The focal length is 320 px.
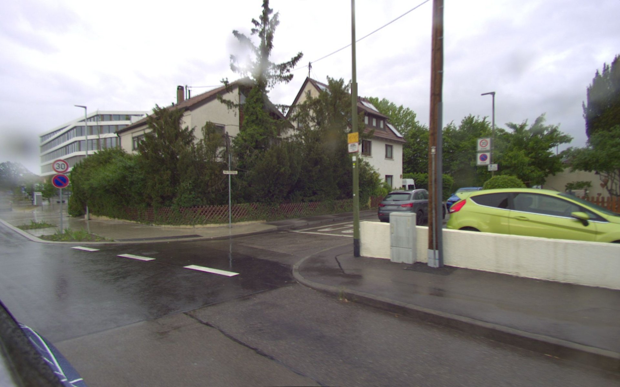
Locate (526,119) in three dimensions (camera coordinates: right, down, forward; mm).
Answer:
(10756, -3422, 15625)

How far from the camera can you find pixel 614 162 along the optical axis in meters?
12.0

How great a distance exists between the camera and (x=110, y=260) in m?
18.1

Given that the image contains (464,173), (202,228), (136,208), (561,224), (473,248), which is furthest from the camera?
(464,173)

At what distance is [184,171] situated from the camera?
14.3 m

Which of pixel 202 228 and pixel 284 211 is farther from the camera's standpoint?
pixel 284 211

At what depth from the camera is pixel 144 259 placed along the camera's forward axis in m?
15.5

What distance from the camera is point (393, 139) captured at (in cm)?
3087

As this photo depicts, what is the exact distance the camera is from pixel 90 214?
74.9ft

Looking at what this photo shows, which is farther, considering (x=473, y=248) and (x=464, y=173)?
(x=464, y=173)

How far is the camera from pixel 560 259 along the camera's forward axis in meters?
4.70

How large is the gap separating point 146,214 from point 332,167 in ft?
33.3

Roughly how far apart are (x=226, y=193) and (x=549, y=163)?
52.0ft

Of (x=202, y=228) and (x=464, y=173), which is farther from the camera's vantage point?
(x=464, y=173)

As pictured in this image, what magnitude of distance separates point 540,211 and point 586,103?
12749 mm

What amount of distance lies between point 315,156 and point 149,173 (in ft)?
28.5

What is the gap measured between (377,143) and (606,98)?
16561mm

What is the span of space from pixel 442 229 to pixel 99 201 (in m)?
21.0

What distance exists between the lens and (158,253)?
14860mm

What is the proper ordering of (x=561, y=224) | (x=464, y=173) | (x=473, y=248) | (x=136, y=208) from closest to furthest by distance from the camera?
(x=473, y=248) → (x=561, y=224) → (x=136, y=208) → (x=464, y=173)

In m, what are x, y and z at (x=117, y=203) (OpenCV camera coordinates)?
(-10.60, 0.59, 18.19)

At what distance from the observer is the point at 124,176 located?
579 inches

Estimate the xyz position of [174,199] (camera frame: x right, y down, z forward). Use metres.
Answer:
(-6.30, 0.32, 15.48)
